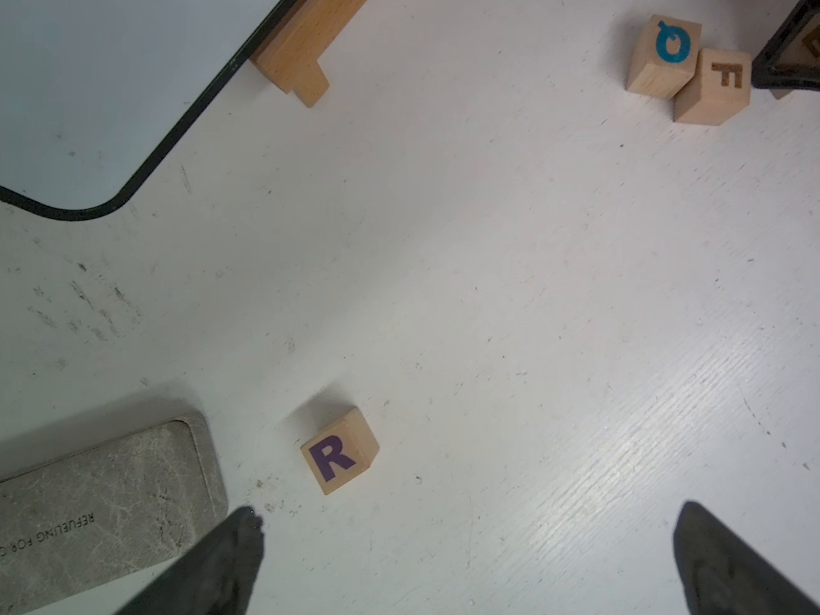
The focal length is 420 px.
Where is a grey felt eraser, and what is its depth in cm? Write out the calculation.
Pixel: (56, 529)
Edge pixels: (29, 471), (75, 595)
Size in pixels = sqrt((75 - 29)^2 + (595 - 471)^2) = 132 px
True size ≈ 6.6 cm
Depth = focal length * true size / size in pixels = 420 * 6.6 / 132 = 21.0 cm
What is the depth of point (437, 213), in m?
0.27
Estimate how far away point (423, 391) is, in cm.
26.1
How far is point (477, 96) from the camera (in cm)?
26.8
